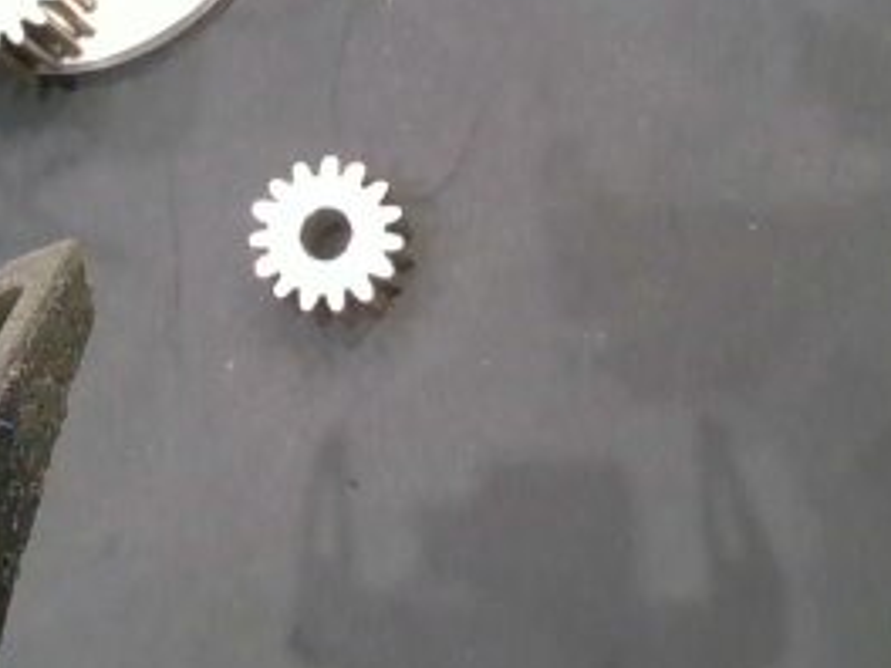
Input: The silver toothed larger gear at pixel (332, 241): how wide?
Output: 38 mm
